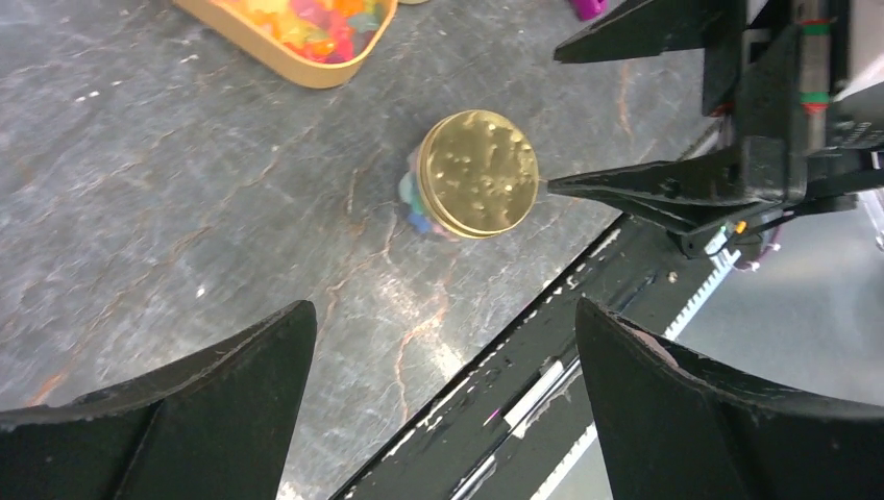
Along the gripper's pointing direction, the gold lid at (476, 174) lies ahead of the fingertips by fourteen centimetres.
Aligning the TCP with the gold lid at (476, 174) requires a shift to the right.
